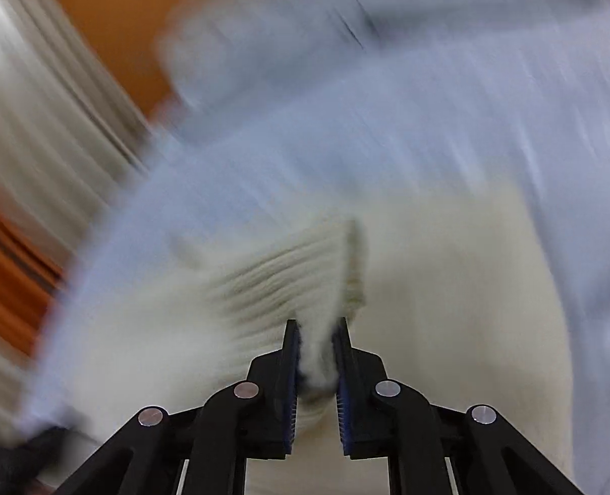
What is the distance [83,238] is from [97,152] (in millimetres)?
537

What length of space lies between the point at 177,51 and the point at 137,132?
0.76 metres

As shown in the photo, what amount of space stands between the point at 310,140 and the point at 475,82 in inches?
9.77

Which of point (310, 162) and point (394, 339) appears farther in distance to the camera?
point (310, 162)

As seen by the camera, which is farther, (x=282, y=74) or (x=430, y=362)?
(x=282, y=74)

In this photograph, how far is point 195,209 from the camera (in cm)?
47.2

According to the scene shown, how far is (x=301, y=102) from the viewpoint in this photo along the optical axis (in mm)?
581

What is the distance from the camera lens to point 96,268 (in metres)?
0.58

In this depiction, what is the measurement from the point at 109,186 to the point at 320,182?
64.68 inches

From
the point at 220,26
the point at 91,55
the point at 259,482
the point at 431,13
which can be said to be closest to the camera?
the point at 259,482

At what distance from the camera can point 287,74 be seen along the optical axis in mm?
712

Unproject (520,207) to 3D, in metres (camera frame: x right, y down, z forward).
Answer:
(0.156, -0.030, 0.188)

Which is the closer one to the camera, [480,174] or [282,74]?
[480,174]

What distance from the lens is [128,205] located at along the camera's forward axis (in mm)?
755

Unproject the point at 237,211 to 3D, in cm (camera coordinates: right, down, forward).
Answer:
(-8.5, -4.5, 39.0)

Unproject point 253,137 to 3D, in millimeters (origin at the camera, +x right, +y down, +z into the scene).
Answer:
(-98, -208, 563)

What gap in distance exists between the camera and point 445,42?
1.600 feet

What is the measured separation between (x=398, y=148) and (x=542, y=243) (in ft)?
0.62

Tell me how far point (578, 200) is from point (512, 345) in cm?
12.6

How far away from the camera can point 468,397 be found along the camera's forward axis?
5.25 inches

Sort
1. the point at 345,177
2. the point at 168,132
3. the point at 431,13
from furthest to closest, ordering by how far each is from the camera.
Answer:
the point at 168,132 > the point at 431,13 > the point at 345,177

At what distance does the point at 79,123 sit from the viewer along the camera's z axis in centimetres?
134.6

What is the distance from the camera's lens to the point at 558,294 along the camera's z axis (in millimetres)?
137
